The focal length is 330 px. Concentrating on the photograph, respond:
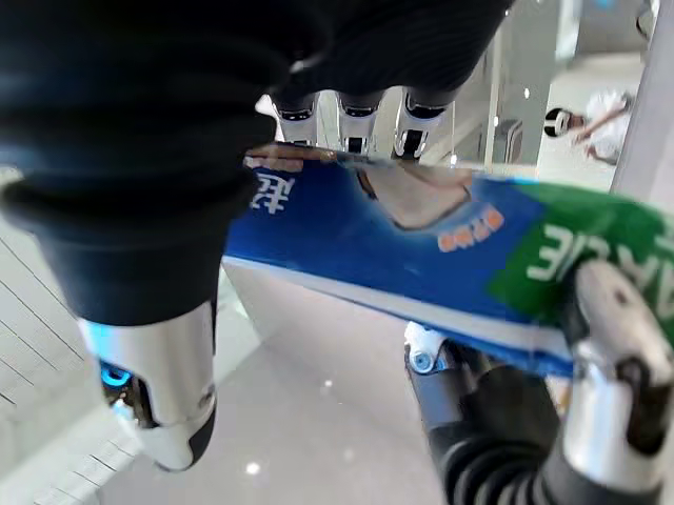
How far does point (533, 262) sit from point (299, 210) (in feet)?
0.26

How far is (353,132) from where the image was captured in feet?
0.51

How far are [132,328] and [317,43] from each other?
75 millimetres

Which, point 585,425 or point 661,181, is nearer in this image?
point 585,425

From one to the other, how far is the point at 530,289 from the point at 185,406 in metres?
0.11

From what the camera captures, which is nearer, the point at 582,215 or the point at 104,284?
the point at 104,284

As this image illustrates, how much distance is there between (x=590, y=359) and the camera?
106 millimetres

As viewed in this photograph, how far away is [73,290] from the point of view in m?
0.07

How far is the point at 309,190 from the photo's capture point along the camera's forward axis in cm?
12.1

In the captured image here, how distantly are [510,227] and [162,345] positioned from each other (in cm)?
11.6

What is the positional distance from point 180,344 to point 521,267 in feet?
0.34

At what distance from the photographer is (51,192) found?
6.0 cm

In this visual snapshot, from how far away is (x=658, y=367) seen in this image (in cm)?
10.8

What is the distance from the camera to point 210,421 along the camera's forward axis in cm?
11.1

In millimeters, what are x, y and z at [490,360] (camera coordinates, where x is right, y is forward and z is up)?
(133, 260, -72)

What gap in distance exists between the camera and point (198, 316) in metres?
0.08

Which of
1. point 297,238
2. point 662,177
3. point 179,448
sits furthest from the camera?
point 662,177

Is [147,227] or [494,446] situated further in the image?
[494,446]

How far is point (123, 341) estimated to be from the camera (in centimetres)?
7.4

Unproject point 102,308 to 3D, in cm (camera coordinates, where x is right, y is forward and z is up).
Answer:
(-4.5, 6.9, -0.8)

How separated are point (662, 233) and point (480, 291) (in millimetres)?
61

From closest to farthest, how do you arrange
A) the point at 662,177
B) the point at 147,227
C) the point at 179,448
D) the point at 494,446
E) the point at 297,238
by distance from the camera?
the point at 147,227, the point at 179,448, the point at 297,238, the point at 494,446, the point at 662,177

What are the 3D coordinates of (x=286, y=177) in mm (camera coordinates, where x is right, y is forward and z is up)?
(-12, 124, 34)
